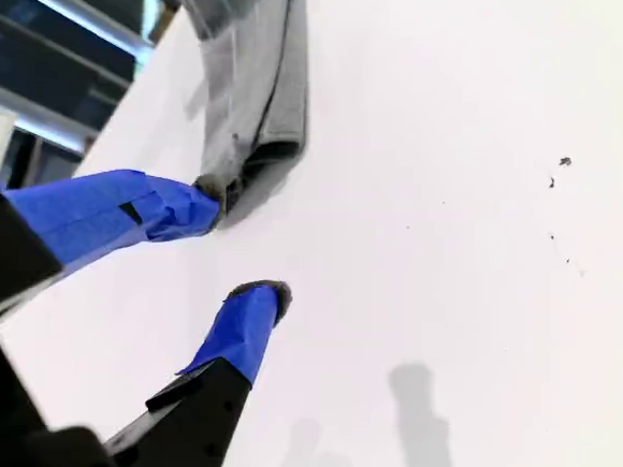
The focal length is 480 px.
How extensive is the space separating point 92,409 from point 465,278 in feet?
1.006

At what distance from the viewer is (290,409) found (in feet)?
0.705

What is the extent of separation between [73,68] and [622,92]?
2680mm

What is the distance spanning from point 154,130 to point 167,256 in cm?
14.6

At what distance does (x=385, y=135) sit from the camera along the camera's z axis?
227mm

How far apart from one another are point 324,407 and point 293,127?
0.149 metres

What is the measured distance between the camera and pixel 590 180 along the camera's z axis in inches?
6.03

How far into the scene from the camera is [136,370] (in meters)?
0.325

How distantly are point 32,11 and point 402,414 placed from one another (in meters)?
2.686

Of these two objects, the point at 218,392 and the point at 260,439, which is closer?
the point at 218,392

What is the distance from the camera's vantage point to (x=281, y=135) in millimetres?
267

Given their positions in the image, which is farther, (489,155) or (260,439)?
(260,439)

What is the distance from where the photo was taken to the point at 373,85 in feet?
0.804

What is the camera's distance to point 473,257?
0.571ft

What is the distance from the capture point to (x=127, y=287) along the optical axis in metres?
0.383

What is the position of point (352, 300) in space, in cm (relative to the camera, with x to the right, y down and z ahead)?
(1.8, 2.9, 20.8)

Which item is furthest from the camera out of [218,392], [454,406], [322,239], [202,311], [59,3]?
[59,3]

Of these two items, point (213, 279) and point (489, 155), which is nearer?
point (489, 155)

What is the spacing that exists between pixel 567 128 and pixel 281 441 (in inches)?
6.60

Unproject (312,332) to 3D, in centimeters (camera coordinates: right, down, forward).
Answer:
(0.0, 4.5, 22.0)

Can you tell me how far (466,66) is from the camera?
0.205 metres

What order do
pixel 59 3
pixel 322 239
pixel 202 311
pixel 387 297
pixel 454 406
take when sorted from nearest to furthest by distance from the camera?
pixel 454 406 → pixel 387 297 → pixel 322 239 → pixel 202 311 → pixel 59 3

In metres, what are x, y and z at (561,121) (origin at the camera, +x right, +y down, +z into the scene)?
(0.085, -0.038, 0.166)
